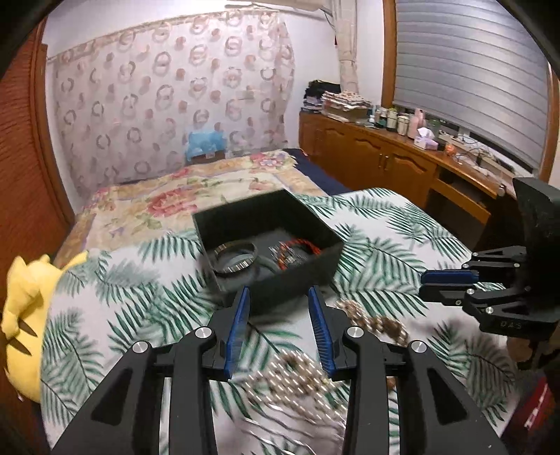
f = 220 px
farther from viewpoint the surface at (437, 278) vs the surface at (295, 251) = surface at (295, 251)
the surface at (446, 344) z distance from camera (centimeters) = 16.4
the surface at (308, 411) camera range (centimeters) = 13.4
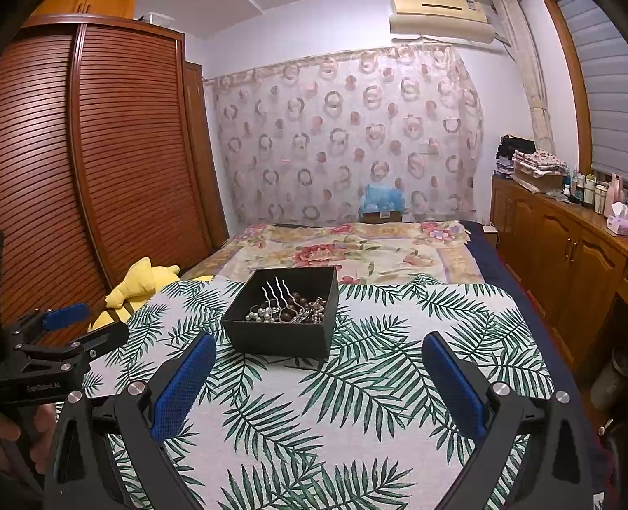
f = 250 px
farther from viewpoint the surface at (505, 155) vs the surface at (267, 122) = surface at (267, 122)
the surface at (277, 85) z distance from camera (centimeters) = 183.2
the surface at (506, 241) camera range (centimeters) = 155.3
